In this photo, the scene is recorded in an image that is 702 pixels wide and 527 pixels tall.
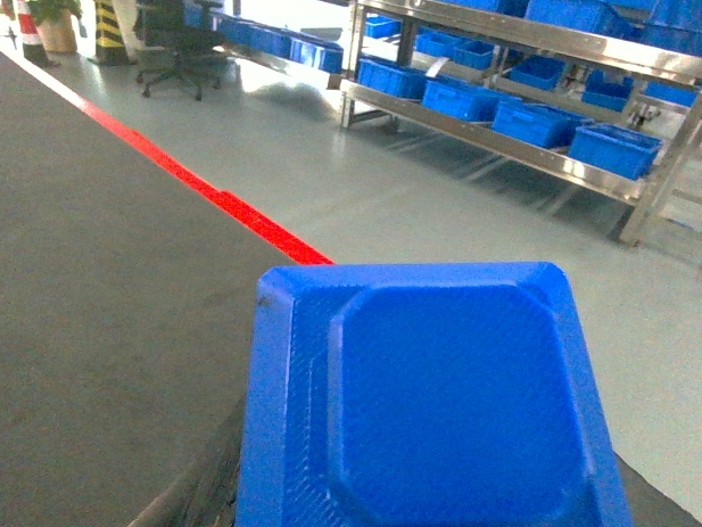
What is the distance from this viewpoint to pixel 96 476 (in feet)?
0.979

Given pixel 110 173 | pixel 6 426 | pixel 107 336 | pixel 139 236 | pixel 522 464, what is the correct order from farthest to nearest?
pixel 110 173 → pixel 139 236 → pixel 107 336 → pixel 6 426 → pixel 522 464

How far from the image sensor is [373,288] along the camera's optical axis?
6.6 centimetres

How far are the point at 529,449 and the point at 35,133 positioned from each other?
890 mm

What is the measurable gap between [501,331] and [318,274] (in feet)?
0.091

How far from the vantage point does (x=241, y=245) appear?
550 millimetres

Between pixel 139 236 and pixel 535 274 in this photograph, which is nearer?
pixel 535 274

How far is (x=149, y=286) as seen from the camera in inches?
18.30

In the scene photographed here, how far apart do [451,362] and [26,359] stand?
414 millimetres

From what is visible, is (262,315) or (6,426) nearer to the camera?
(262,315)

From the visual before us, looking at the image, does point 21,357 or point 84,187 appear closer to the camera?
point 21,357

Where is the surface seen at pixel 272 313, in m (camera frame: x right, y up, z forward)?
(-0.011, -0.007, 0.066)

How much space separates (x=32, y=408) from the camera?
0.332 m

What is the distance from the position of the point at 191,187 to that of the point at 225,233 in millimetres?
139

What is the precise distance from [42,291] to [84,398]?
0.150 m

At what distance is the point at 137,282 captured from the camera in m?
0.468

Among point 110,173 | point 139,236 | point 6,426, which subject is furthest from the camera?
point 110,173

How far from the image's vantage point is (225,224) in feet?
1.914

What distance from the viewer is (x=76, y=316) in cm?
41.5

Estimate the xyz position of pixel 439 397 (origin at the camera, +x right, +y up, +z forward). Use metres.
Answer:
(0.012, -0.018, 0.062)

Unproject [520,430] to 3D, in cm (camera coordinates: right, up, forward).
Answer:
(2.3, -2.2, 6.0)

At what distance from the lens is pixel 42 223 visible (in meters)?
0.537

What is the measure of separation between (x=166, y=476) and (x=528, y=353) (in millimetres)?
311
